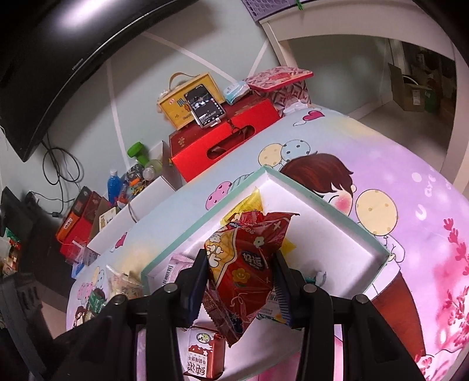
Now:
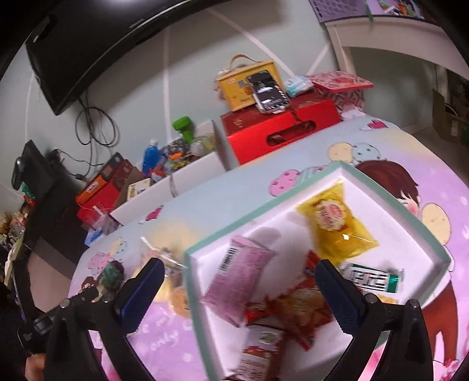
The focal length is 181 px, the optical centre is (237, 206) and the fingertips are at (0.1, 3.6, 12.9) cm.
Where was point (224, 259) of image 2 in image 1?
[165, 276]
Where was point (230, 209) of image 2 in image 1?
[177, 228]
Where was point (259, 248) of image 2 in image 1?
[191, 262]
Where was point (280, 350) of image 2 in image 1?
[214, 348]
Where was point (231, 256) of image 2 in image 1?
[168, 273]
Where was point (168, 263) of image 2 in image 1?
[129, 285]
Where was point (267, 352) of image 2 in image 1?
[205, 350]
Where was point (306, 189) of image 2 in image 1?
[233, 200]
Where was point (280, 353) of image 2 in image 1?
[214, 350]
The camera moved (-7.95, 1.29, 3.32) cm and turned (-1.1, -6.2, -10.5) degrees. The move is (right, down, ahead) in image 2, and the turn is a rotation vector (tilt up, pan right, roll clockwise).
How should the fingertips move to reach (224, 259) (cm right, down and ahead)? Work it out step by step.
Match in image 1: (165, 276)
Lens distortion: too large to triangulate
Estimated depth ≈ 21.7 cm
Right of the camera ≈ -1.6 cm
Down from the camera ≈ 6.6 cm
Offset = (right, down, depth) - fingertips = (-1.6, 6.6, 21.7) - (0.1, 3.6, 12.9) = (-1.7, 3.0, 8.8) cm
Is that point where the fingertips would close? no
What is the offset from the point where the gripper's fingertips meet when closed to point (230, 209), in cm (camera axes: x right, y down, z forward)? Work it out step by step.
Match in image 1: (177, 228)
Lens distortion: too large to triangulate
Estimated depth ≈ 33.2 cm
Right of the camera = (x - centre x) · depth / focal length = (230 - 237) · 33.2 / 181 = -1.3 cm
Down from the camera = (y - centre y) · depth / focal length = (209 - 206) · 33.2 / 181 = 0.6 cm
Offset = (right, down, depth) - fingertips = (-1.3, 0.6, 33.2) - (0.1, 3.6, 12.9) = (-1.4, -3.0, 20.3) cm
Is that point where the fingertips would close? no
